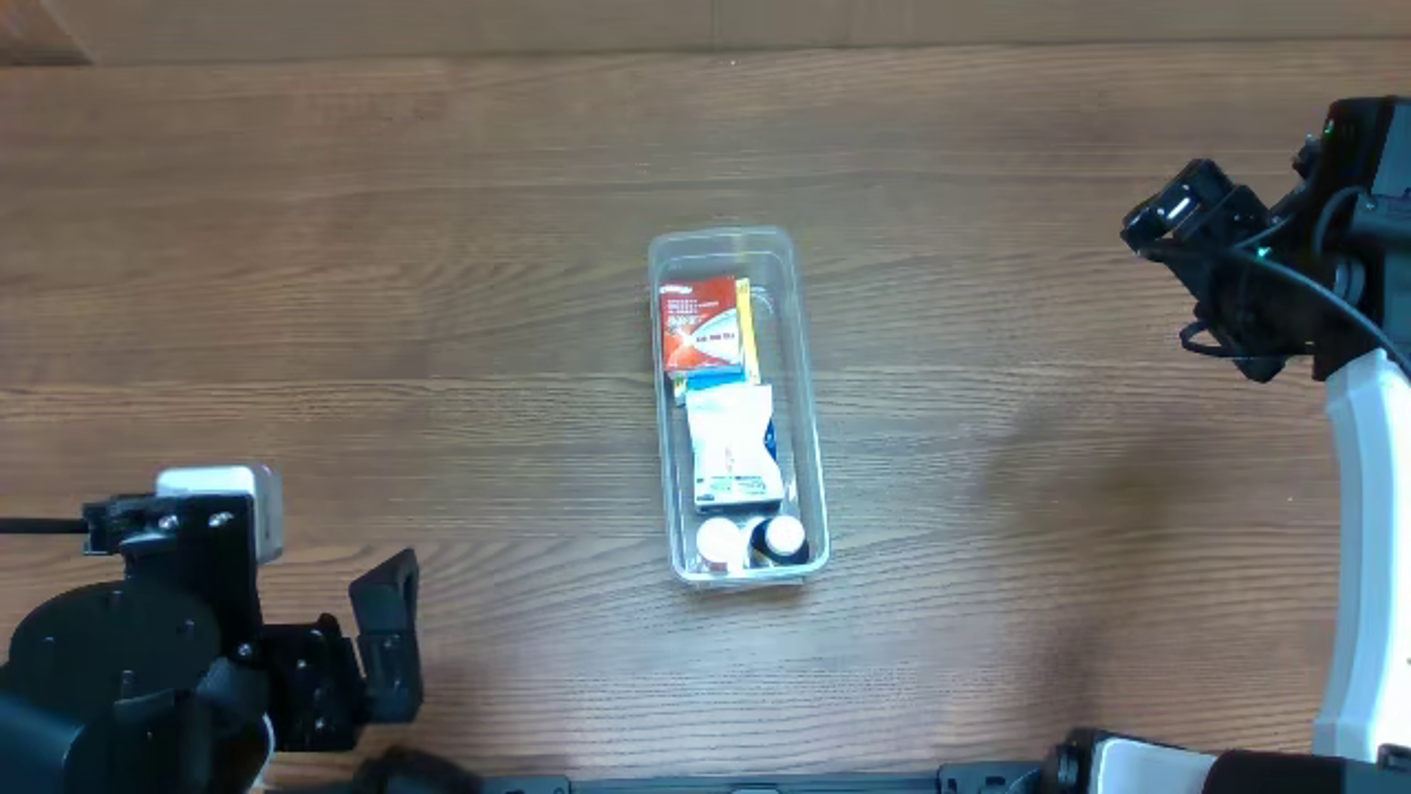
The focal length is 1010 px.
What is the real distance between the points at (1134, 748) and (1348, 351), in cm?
30.6
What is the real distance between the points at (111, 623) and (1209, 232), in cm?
60.3
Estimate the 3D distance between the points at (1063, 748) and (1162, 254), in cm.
35.0
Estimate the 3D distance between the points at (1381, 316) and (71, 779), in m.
0.520
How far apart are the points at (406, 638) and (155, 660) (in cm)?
14.7
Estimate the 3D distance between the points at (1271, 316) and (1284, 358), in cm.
11.2
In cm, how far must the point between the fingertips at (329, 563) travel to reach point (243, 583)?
4.5
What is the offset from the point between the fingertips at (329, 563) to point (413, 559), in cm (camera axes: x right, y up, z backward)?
4.7, 0.5, 1.5
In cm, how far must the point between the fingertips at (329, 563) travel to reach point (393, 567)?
7.7
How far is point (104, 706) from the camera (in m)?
0.286
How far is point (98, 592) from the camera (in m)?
0.319
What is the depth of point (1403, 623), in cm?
40.5
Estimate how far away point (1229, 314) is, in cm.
61.3
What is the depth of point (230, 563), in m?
0.505
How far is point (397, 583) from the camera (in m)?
0.435
